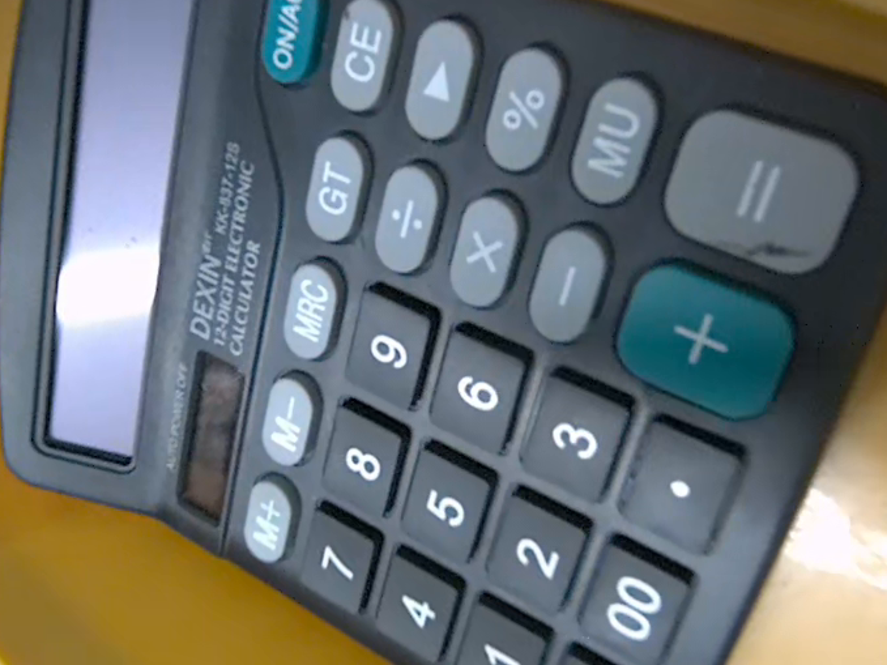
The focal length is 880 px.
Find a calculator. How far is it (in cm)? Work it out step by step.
Position in the image: (452, 250)
Opposite edges: (1, 206), (818, 460)
Apparent span = sqrt((818 - 1)^2 + (460 - 206)^2) = 856 px
True span: about 14.8 cm
Depth = focal length * true span / apparent span = 880 * 14.8 / 856 = 15.2 cm
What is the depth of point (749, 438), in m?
0.127
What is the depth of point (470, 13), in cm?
13.2
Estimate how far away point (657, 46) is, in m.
0.122
